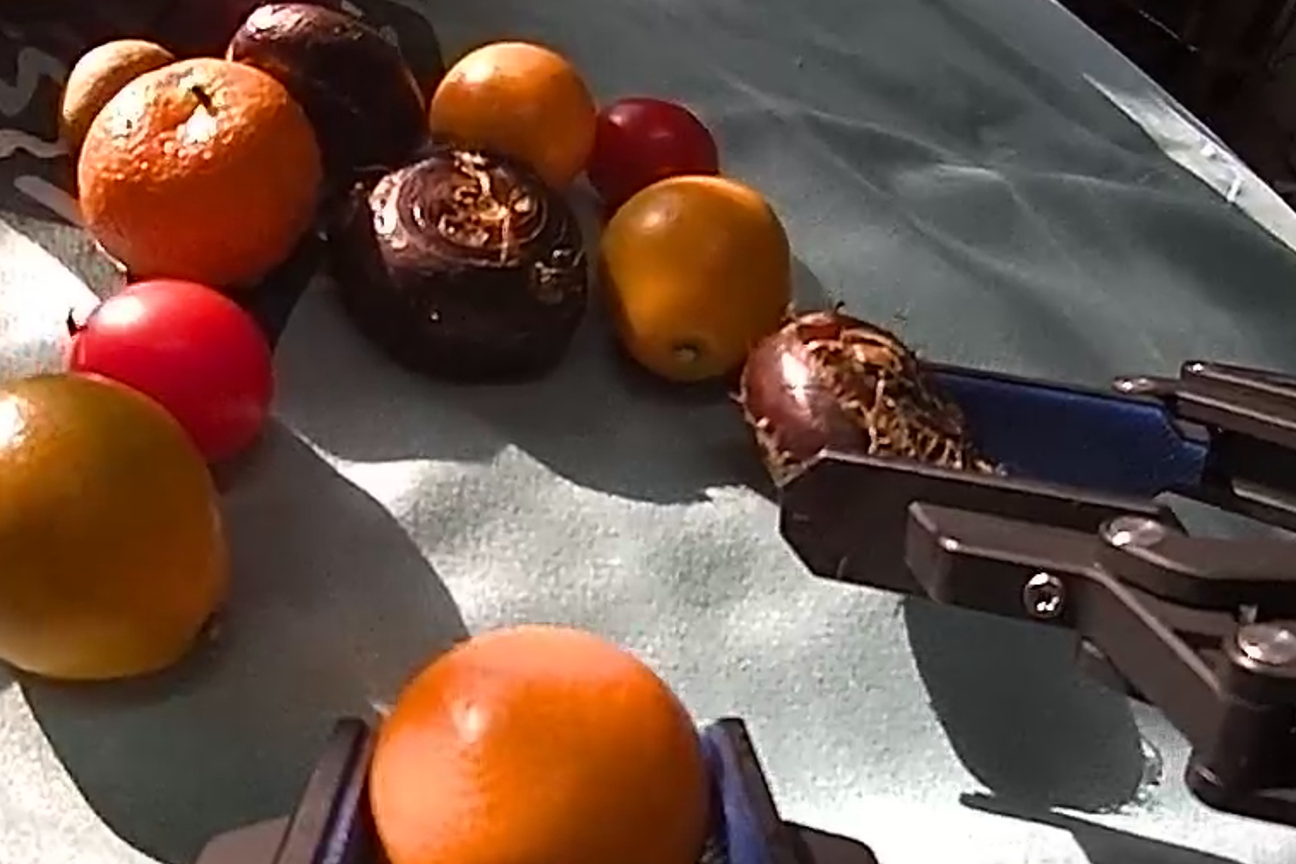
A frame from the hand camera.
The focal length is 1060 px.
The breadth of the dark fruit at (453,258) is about 5 centimetres.
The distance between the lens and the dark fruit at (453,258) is 17 centimetres.
